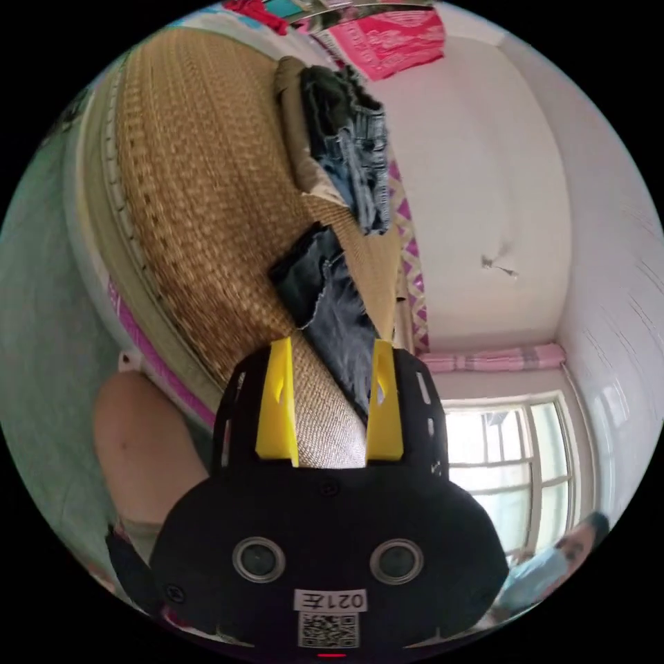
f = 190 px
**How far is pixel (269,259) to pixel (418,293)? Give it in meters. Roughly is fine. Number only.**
2.6

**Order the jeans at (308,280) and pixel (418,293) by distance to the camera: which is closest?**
jeans at (308,280)

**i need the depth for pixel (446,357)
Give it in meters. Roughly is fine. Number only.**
2.5

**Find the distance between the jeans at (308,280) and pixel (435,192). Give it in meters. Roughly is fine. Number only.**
2.4

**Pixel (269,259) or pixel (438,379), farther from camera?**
pixel (438,379)

